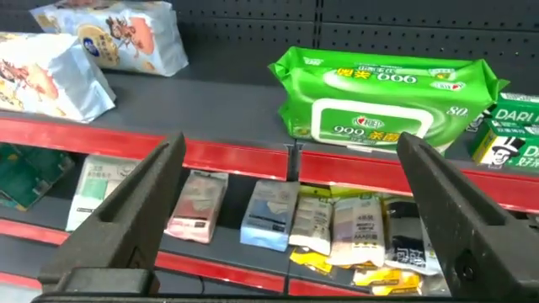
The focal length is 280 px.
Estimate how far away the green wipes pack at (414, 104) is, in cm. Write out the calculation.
Real size: about 17.8 cm
Endpoints: (288, 96), (484, 109)
Size in the image = sqrt((484 - 288)^2 + (109 - 96)^2) = 196 px
Distance from the camera = focal length * real size / size in the image = 280 * 17.8 / 196 = 25.4 cm
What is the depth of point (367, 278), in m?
0.608
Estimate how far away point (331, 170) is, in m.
0.341
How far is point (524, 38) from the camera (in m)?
0.466
